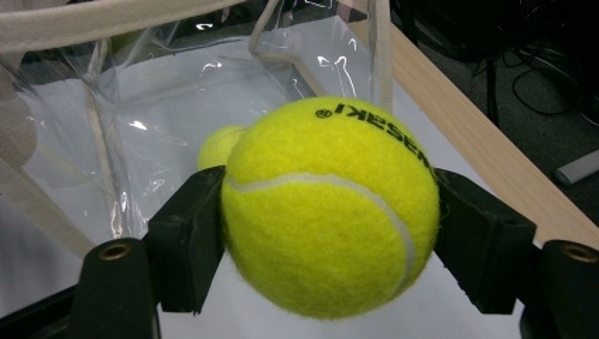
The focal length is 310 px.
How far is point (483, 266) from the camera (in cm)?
7.1
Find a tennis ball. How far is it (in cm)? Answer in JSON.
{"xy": [331, 191], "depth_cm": 7.0}
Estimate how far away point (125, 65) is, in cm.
36.1
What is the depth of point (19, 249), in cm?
25.4
